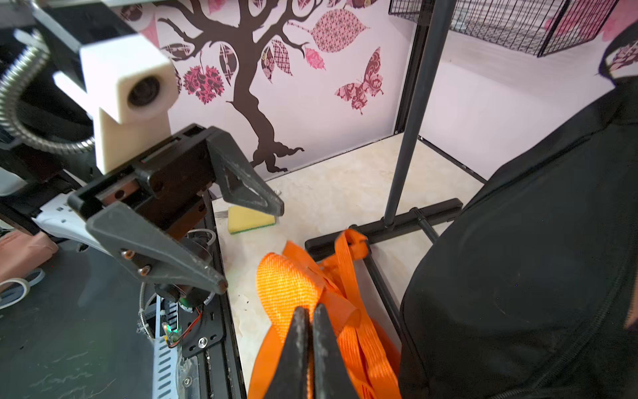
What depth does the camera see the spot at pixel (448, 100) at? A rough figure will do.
Around 68cm
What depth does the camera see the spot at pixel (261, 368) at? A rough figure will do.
Around 34cm
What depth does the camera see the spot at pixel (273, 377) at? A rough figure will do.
Around 6cm
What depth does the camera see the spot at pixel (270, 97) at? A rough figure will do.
Around 61cm
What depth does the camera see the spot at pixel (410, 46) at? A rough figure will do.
Around 69cm
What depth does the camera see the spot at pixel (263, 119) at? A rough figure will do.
Around 64cm
